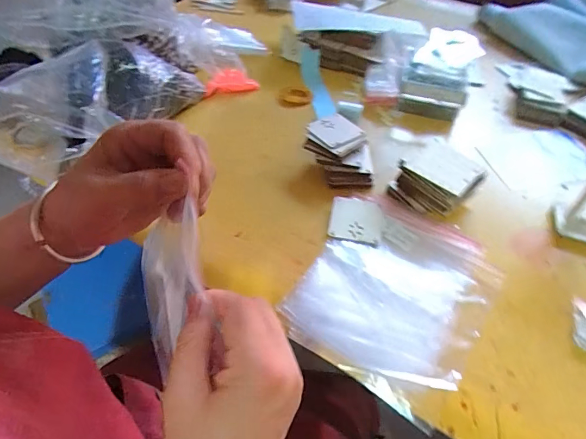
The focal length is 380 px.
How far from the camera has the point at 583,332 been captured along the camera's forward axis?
44.8 centimetres

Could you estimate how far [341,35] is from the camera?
0.765 metres

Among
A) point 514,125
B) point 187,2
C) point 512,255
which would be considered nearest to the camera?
point 512,255

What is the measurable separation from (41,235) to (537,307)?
0.533m

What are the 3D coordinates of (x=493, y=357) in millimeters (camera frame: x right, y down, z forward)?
(223, 154, 428)

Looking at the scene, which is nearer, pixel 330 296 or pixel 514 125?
pixel 330 296

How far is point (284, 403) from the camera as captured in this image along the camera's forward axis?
21.4cm

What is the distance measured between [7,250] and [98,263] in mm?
445

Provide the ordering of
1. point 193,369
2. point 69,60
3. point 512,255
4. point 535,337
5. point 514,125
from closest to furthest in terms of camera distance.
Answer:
1. point 193,369
2. point 535,337
3. point 512,255
4. point 69,60
5. point 514,125

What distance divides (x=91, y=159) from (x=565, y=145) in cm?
81.3

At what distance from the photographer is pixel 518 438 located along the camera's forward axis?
1.242 ft

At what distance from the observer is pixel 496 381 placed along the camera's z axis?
411mm

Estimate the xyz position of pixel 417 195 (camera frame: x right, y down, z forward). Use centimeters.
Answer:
(18.0, -3.4, 55.6)

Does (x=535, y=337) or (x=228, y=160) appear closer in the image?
(x=535, y=337)

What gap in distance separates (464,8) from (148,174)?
1070 millimetres

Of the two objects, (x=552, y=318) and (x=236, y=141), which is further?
(x=236, y=141)

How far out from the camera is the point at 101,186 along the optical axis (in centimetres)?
26.4

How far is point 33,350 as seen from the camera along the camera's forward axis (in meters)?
0.273

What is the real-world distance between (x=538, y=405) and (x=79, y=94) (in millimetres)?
670

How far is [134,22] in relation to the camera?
0.596 m

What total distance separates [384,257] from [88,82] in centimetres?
47.4

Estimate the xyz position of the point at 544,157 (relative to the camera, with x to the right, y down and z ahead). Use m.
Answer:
(0.493, -0.121, 0.752)

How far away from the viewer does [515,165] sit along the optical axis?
77.7cm
